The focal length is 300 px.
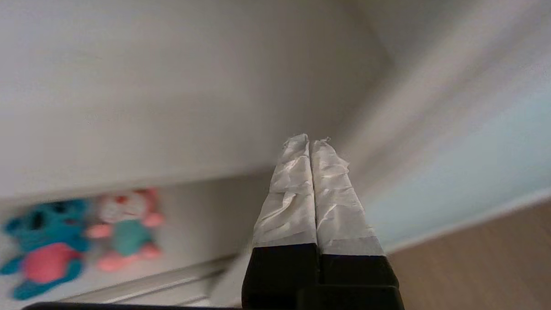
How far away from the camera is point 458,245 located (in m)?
1.114

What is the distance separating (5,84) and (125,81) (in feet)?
0.367

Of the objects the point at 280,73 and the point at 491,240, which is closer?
the point at 280,73

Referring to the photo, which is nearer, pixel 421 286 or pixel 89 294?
pixel 89 294

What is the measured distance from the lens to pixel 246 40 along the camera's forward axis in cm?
46.9

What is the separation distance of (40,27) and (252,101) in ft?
0.887

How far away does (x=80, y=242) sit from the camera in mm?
601

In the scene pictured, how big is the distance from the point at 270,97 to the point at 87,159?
0.231 metres

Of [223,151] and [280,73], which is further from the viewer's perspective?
[280,73]

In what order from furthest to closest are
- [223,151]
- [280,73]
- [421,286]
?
[421,286], [280,73], [223,151]

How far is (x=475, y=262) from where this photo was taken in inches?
43.14

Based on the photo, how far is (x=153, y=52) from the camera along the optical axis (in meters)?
0.395

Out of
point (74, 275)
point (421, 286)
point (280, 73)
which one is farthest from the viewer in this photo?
point (421, 286)

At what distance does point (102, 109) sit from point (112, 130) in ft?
0.098

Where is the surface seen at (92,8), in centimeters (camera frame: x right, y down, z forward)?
(-25.1, -20.1, 40.9)

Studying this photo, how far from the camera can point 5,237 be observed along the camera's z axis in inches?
24.35

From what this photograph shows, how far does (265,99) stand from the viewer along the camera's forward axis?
40.8 centimetres

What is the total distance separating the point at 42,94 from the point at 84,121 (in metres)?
0.055

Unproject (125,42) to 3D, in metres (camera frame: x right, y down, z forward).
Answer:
(-0.197, -0.148, 0.391)

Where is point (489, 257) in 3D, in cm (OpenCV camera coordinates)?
(82.2, 39.6, 112.8)

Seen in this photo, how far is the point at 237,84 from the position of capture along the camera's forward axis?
408 mm

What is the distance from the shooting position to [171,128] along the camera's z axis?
1.097 feet

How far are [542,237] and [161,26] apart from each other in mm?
1669
